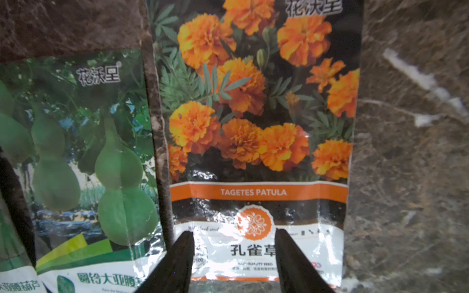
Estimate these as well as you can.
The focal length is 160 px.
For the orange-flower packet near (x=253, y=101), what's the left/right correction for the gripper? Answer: Right by 0.01 meters
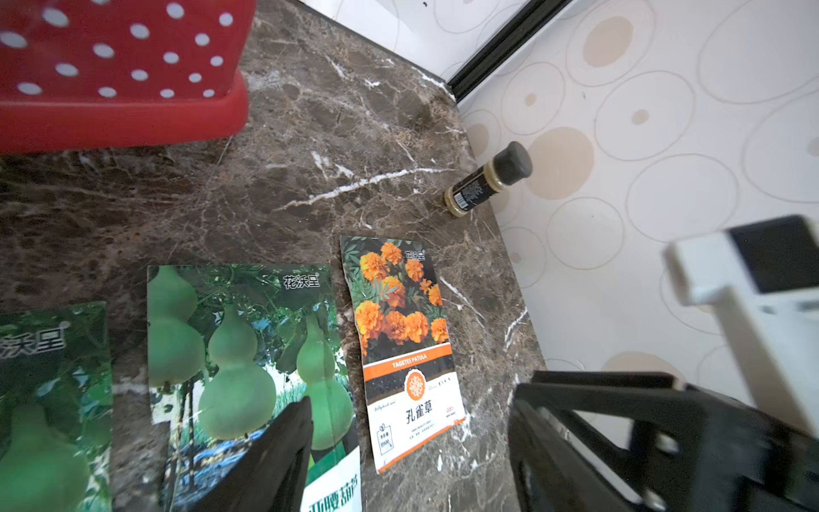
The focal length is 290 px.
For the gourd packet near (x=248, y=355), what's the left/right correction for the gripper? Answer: Left by 0.10 meters
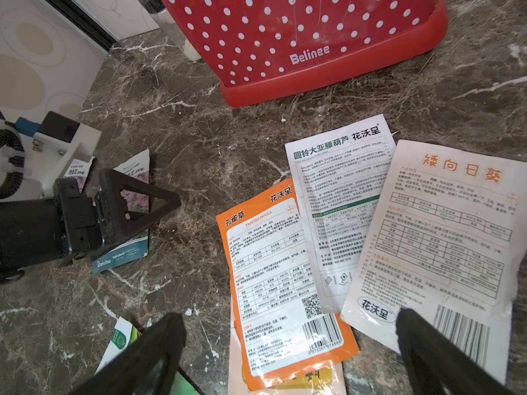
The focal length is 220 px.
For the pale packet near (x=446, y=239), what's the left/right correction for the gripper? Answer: Right by 0.13 meters
